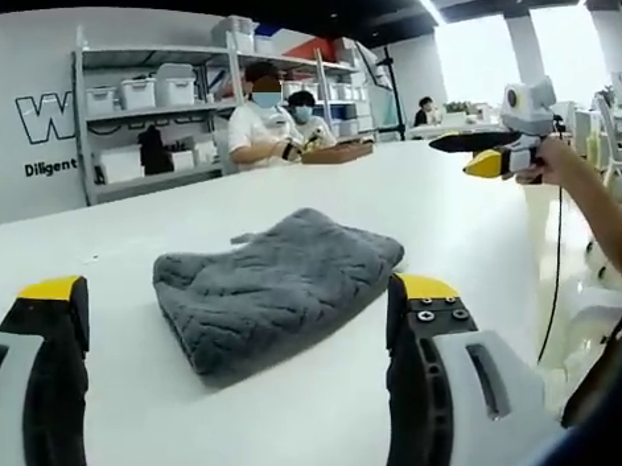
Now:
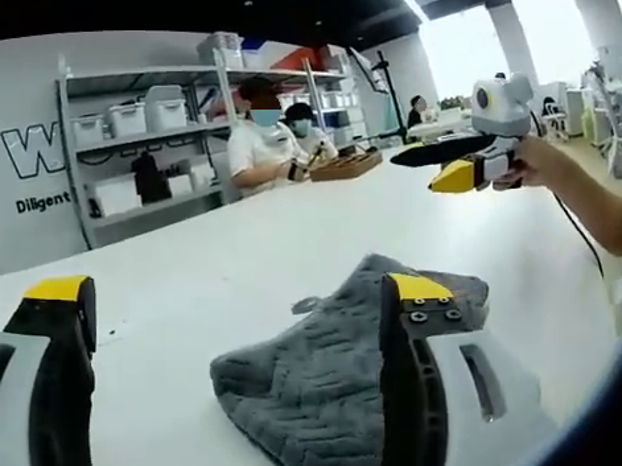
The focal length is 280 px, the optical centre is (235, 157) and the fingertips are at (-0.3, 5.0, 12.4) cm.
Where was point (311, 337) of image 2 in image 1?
[236, 259]
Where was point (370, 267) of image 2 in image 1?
[300, 216]
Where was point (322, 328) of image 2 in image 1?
[246, 253]
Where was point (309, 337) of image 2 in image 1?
[236, 259]
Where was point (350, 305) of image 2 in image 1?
[277, 241]
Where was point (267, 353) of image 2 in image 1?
[198, 261]
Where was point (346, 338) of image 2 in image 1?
[265, 263]
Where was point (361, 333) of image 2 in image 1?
[277, 260]
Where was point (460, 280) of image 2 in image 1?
[379, 240]
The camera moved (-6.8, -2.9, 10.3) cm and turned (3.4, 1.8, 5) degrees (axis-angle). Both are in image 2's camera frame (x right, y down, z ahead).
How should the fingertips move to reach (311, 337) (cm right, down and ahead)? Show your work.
Same point in image 1: (236, 259)
Lens distortion: too large to triangulate
Depth ≈ 21.7 cm
Right of the camera ≈ 7.2 cm
Down from the camera ≈ 17.0 cm
From the fingertips = (right, down, depth) - fingertips = (7.2, 17.0, 21.7) - (-0.3, 5.0, 12.4) = (7.5, 12.0, 9.3) cm
Between the fingers? no
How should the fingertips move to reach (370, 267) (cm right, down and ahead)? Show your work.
Same point in image 1: (300, 216)
Lens distortion: too large to triangulate
Depth ≈ 28.0 cm
Right of the camera ≈ 15.8 cm
Down from the camera ≈ 12.8 cm
From the fingertips = (right, down, depth) - fingertips = (15.8, 12.8, 28.0) - (-0.3, 5.0, 12.4) = (16.1, 7.8, 15.6) cm
Between the fingers? no
